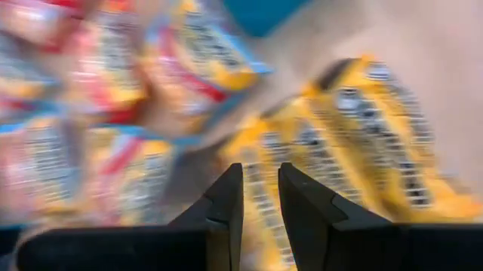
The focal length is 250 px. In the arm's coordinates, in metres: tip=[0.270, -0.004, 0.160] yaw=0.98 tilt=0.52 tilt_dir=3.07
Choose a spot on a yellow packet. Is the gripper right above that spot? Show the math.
Yellow packet: at (260, 199)
Spot straight below the gripper: (293, 166)
Gap right in the picture ≈ -0.013 m
Gap up in the picture ≈ -0.020 m
Picture right, in the arm's axes = (cos(yaw), sin(yaw)) = (cos(0.98), sin(0.98)) = (0.557, 0.830)
Picture up, in the arm's axes = (-sin(yaw), cos(yaw)) = (-0.830, 0.557)
Move = gap right * picture right + gap up * picture up = -0.013 * (0.557, 0.830) + (-0.020) * (-0.830, 0.557) = (0.009, -0.022) m
Target = tip + move = (0.270, -0.004) + (0.009, -0.022) = (0.279, -0.026) m
Length of the move = sqrt(0.009^2 + (-0.022)^2) = 0.024 m
Lined up (within 0.02 m)? 0.024 >= 0.02, so no
